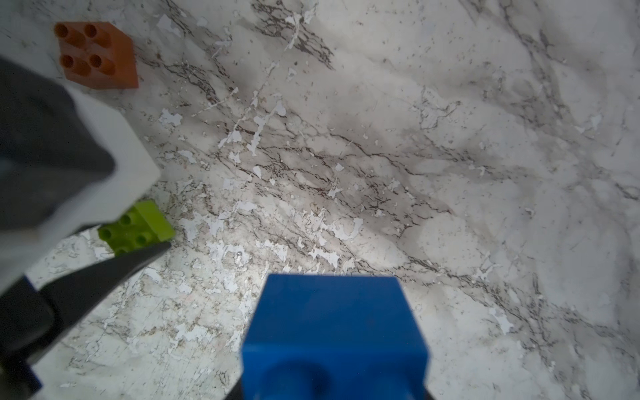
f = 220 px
Is the lime green brick still farther away than 3.2 centimetres along the line the tool tip is pointing? (yes/no)
yes
What's the left-right separation from the fingertips to the lime green brick? A rough figure will do.
left by 12 centimetres
